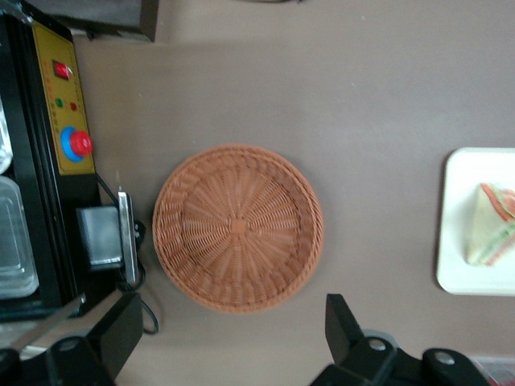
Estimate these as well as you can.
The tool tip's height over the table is 42 cm.
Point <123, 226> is 8 cm above the table.
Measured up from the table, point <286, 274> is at 3 cm.
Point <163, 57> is 0 cm above the table.
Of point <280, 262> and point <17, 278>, point <280, 262> is lower.
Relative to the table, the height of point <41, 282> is 14 cm.
